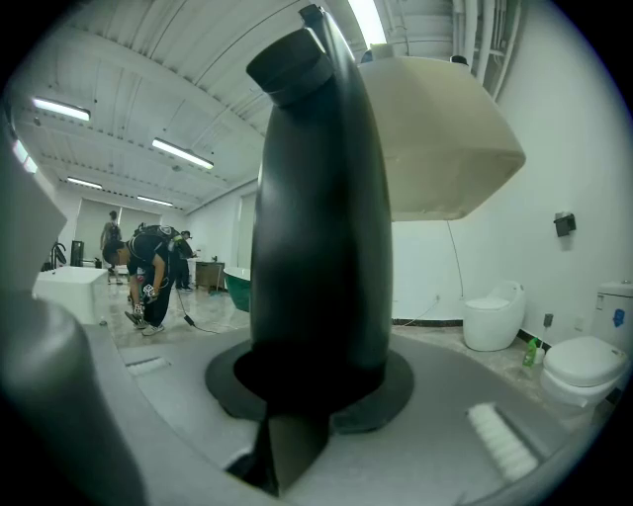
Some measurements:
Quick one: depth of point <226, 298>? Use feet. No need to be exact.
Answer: 9
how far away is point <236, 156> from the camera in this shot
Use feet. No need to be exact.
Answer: 8
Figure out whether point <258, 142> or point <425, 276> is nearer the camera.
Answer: point <425, 276>
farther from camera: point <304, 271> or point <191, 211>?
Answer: point <191, 211>
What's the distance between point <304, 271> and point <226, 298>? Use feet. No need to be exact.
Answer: 11
